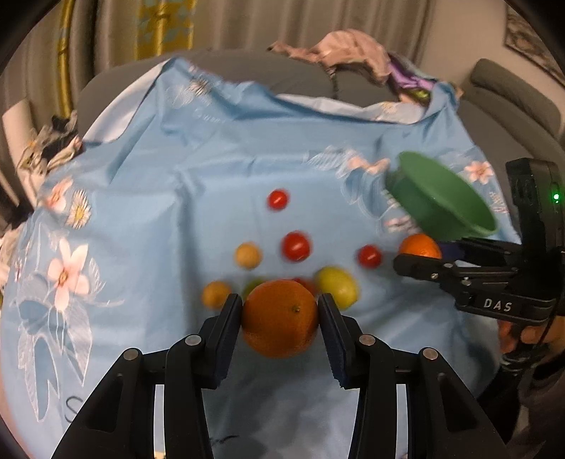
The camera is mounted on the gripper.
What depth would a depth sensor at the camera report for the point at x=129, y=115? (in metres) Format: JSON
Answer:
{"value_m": 0.393}
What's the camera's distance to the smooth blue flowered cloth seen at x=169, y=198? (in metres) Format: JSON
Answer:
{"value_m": 0.222}
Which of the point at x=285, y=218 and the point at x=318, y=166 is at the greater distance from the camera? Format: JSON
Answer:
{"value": "point at x=318, y=166"}
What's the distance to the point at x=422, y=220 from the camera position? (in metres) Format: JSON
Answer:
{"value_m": 0.241}
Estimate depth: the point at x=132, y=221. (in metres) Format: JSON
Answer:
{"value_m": 0.217}
